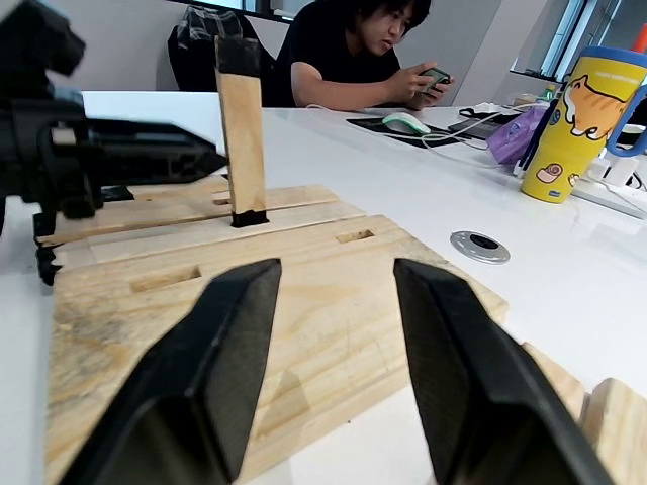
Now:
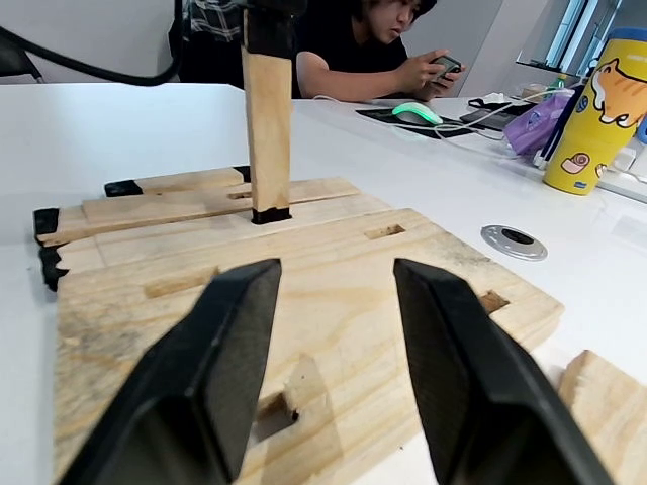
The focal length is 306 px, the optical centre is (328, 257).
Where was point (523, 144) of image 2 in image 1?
[504, 154]
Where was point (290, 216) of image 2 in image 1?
[267, 220]
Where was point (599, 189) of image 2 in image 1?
[575, 197]
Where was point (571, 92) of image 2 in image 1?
[547, 105]
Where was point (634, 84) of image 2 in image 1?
[602, 99]
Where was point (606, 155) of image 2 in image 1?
[577, 165]
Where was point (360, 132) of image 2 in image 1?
[348, 141]
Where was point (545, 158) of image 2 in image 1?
[523, 167]
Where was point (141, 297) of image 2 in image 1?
[126, 291]
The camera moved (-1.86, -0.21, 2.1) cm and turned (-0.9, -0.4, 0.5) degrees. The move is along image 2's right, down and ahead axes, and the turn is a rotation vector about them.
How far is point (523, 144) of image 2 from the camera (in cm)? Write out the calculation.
Same point in image 1: (504, 154)
Lens distortion: small
With the camera's turn undone = (504, 154) rotated by (0.9, 0.4, -0.5) degrees = (507, 147)
Disparity in x = 507 - 523 = -16 px
Pixels from centre = 507 - 328 = 179 px
Depth = (focal length * move right - pixels from centre * move ahead) / disparity = (306 * (-1.86) - 179 * 2.1) / (-16) = (-569.16 - 375.9) / (-16) = -945.06 / (-16) = 59.1 cm
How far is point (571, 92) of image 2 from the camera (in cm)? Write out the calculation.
Same point in image 1: (547, 105)
Lens distortion: small
With the camera's turn undone = (547, 105) rotated by (0.9, 0.4, -0.5) degrees = (551, 96)
Disparity in x = 551 - 571 = -20 px
Pixels from centre = 551 - 328 = 223 px
Depth = (focal length * move right - pixels from centre * move ahead) / disparity = (306 * (-1.86) - 223 * 2.1) / (-20) = (-569.16 - 468.3) / (-20) = -1037.46 / (-20) = 51.9 cm
